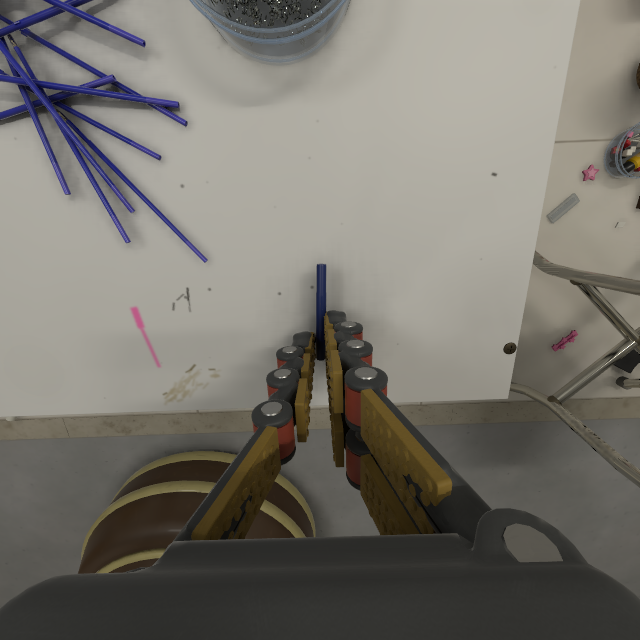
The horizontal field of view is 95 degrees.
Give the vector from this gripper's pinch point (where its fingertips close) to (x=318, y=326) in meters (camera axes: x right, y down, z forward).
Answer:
(-0.001, -0.017, 0.008)

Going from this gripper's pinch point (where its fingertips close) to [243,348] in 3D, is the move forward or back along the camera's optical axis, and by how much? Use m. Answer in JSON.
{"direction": "forward", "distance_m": 0.037}

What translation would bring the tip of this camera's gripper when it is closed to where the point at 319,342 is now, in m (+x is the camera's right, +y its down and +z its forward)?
(0.000, -0.007, 0.011)

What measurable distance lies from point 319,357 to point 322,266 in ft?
0.186

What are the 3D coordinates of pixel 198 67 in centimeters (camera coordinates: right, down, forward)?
(-6.5, -13.5, 15.5)

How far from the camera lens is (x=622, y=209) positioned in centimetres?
55.4

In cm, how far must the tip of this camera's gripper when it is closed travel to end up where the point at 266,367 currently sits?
5.8

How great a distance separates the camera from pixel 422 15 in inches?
5.86

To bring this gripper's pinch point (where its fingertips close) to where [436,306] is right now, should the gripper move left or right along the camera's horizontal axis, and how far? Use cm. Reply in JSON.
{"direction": "right", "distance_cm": 7.9}

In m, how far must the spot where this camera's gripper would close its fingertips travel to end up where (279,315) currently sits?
0.047

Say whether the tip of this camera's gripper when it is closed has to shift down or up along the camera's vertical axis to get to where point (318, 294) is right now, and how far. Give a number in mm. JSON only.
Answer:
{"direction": "up", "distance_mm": 36}

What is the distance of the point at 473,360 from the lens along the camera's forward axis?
208mm

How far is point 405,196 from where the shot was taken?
175 millimetres

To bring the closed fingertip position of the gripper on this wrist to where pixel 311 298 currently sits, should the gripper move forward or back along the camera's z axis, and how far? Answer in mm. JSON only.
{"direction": "forward", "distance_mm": 26}

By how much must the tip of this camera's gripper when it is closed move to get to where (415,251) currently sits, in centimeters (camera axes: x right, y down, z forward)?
(6.1, -6.5, 1.7)

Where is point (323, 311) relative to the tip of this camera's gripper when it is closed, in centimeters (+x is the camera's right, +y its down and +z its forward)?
(0.2, -2.6, 0.5)

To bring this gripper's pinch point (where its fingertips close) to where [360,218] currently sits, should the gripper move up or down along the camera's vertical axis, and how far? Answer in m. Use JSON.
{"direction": "up", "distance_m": 0.084}

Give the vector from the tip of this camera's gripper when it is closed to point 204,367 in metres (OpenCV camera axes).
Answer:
(-0.083, 0.013, 0.041)
